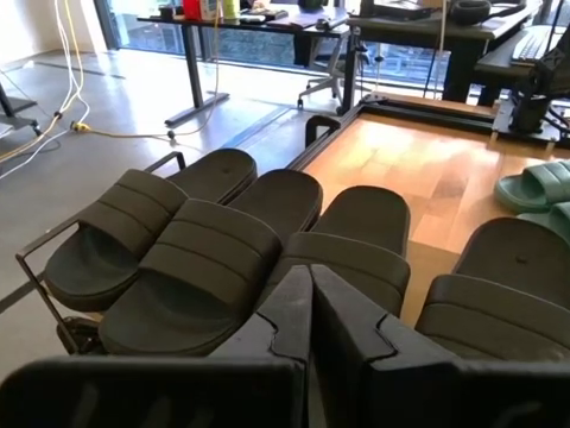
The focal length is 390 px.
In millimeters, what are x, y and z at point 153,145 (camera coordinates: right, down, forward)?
(-944, -490, 2732)

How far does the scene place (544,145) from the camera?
0.811m

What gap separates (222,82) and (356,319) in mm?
3817

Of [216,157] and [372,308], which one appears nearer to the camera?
[372,308]

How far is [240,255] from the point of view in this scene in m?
0.280

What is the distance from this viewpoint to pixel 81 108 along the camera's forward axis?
3327 millimetres

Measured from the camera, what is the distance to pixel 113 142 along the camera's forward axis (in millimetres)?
2801

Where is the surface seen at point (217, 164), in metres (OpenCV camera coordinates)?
(-0.075, -0.055, 0.427)

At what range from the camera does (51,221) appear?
2.020m

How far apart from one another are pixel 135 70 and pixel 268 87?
5.628ft

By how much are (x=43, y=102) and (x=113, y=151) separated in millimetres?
1423

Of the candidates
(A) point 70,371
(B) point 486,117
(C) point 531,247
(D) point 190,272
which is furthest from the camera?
(B) point 486,117

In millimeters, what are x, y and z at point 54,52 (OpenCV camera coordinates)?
(-2893, -2014, 4701)

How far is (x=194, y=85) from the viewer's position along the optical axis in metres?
3.162

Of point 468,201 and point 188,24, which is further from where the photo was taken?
point 188,24

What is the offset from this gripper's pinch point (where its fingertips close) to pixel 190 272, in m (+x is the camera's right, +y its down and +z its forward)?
(-0.076, 0.023, 0.167)

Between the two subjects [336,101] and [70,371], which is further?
[336,101]

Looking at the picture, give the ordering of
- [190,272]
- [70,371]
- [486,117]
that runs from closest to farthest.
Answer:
1. [70,371]
2. [190,272]
3. [486,117]

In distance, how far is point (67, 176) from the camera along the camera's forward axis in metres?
2.410

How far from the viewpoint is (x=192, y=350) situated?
0.252m

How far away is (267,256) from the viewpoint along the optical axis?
0.287m

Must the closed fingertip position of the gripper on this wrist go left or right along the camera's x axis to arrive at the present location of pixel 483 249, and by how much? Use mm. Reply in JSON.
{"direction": "right", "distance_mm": 159}

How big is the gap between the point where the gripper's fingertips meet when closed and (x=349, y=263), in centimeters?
14.9

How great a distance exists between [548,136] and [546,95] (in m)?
0.083

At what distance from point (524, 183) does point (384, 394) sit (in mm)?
720

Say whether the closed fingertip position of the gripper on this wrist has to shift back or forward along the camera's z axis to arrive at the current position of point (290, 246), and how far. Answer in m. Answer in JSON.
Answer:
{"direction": "forward", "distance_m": 0.174}

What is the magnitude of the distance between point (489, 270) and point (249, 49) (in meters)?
3.745
